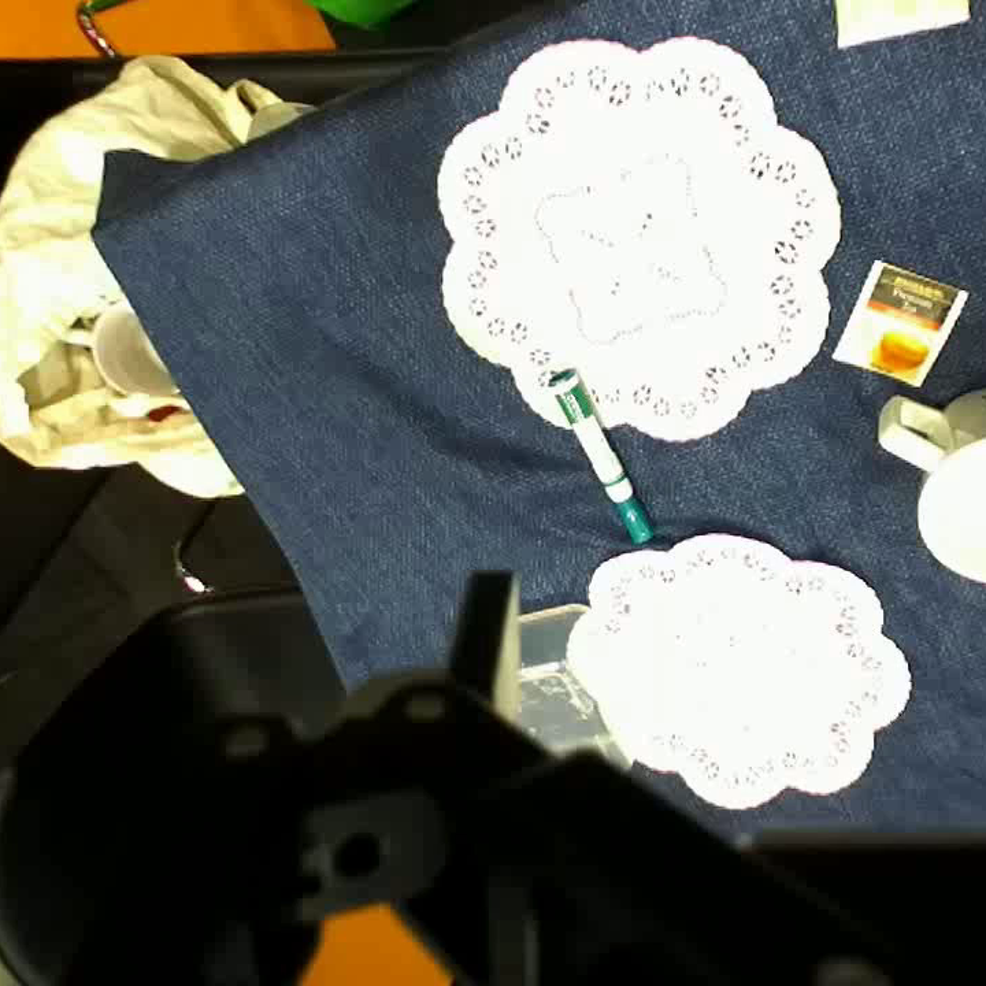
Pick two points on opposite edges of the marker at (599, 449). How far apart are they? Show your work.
Real span ≈ 13.6 cm
Opposite edges: (558, 373), (649, 539)
Span in pixels = √((649 − 558)² + (539 − 373)²) = 189 px
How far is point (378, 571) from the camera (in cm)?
77.8
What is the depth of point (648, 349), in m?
0.64
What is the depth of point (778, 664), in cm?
74.8
